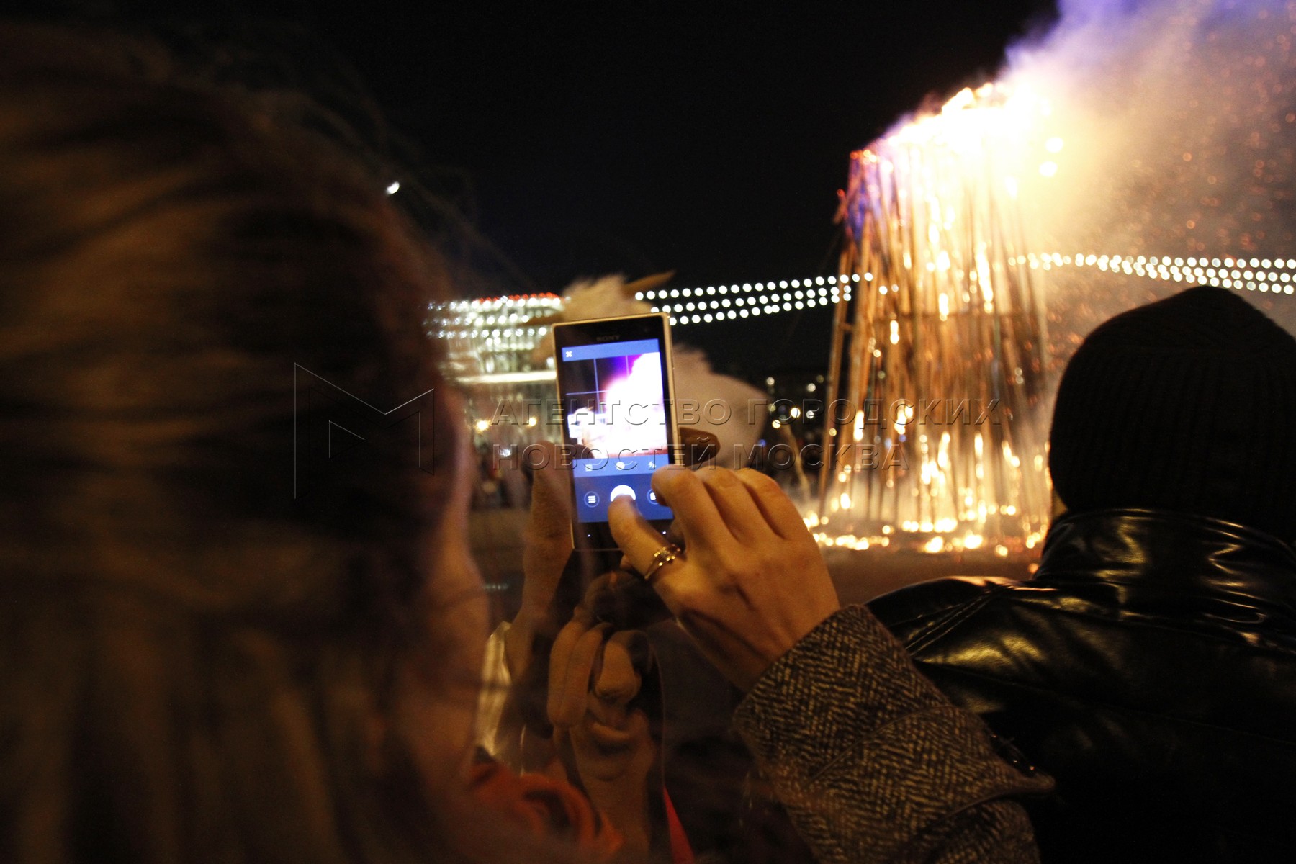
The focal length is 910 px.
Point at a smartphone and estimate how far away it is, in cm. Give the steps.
Position in the image: (615, 417)
Endpoints: (615, 319), (615, 547)
Span in the image = 547 - 319 = 228 px
Real span ≈ 13.5 cm
Distance = focal length * real span / span in the image = 910 * 13.5 / 228 = 53.9 cm
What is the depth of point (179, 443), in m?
0.215
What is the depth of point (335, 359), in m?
0.239
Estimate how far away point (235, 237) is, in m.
0.230
